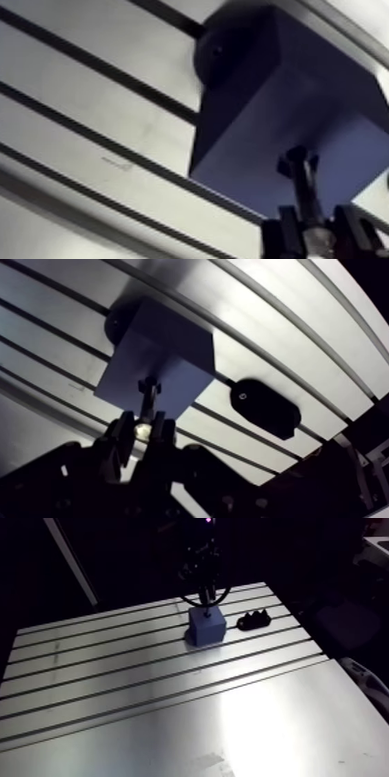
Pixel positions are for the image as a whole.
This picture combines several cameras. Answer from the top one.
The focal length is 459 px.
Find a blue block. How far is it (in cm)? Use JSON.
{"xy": [268, 94], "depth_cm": 18.4}
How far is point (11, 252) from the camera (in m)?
0.354
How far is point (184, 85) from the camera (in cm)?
26.2
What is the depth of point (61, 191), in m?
0.323
